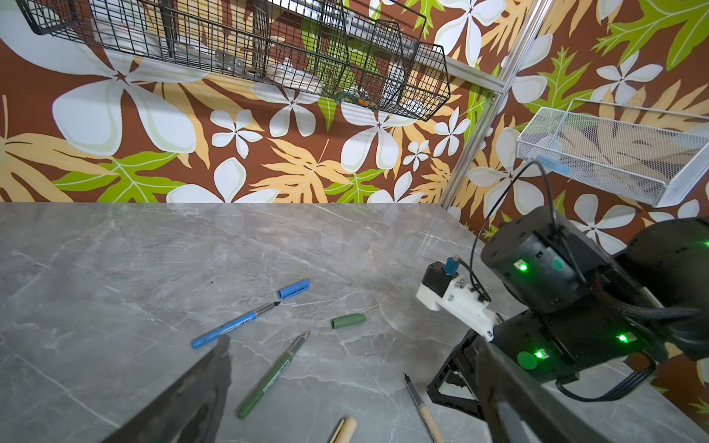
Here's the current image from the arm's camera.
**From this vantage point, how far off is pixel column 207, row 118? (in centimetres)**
47.2 cm

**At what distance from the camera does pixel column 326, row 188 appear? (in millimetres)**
681 mm

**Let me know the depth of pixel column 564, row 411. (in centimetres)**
6.4 cm

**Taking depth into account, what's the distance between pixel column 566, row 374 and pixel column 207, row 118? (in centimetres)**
60.9 cm

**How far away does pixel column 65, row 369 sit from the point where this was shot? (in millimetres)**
263 mm

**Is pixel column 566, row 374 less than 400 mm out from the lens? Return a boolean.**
True

